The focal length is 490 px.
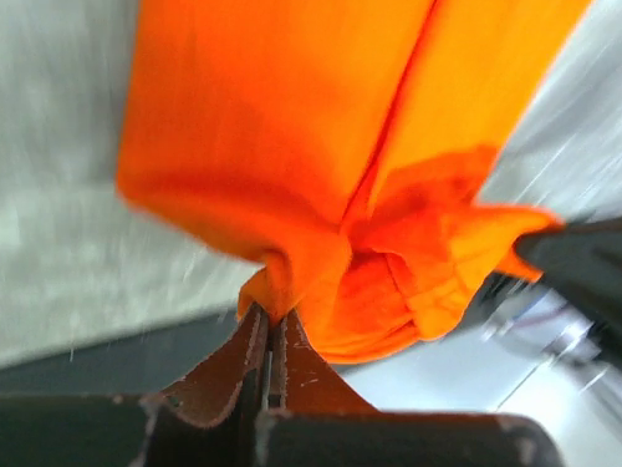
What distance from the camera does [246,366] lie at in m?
0.093

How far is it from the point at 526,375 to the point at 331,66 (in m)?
0.809

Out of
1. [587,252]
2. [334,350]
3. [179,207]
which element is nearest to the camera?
[179,207]

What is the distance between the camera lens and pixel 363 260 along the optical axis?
216 mm

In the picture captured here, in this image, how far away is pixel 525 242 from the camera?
0.790 ft

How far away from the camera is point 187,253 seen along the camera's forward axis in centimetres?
21.1

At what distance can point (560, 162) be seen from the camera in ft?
1.150

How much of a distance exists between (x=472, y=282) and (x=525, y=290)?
292 mm

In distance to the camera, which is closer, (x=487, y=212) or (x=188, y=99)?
(x=188, y=99)

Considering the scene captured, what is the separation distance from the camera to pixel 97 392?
23.6cm

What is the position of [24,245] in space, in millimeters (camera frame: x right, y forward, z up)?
(-100, 165, -4)

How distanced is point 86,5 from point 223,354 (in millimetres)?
100

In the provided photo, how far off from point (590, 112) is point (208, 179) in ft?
0.893

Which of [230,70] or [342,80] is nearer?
[230,70]

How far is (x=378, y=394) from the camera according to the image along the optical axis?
47.8 centimetres

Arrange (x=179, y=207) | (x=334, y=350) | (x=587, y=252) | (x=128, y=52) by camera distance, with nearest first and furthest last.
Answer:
(x=128, y=52) → (x=179, y=207) → (x=334, y=350) → (x=587, y=252)

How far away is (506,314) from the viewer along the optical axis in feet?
1.678

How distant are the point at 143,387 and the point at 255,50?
184mm

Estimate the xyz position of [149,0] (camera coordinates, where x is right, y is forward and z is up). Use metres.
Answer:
(-0.045, 0.137, 0.065)

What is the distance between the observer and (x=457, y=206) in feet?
0.791

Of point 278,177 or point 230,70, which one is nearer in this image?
point 230,70

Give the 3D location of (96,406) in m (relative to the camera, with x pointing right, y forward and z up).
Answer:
(-0.015, 0.033, -0.012)
